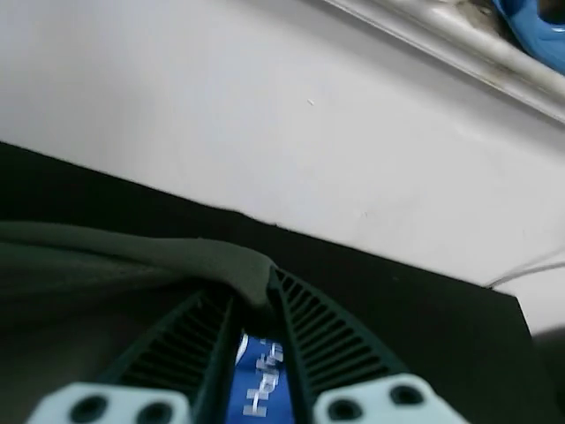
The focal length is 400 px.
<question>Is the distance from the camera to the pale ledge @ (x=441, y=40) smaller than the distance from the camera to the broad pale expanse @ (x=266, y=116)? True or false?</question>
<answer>true</answer>
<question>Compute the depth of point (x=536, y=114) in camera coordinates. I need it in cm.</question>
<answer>37.1 centimeters</answer>
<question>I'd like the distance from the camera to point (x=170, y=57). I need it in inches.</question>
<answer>13.0 inches</answer>
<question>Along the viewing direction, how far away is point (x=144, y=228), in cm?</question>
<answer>38.5 centimeters</answer>
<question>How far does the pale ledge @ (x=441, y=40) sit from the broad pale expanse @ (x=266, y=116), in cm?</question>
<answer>15.7 centimeters</answer>
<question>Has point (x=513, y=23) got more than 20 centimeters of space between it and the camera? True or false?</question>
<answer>true</answer>
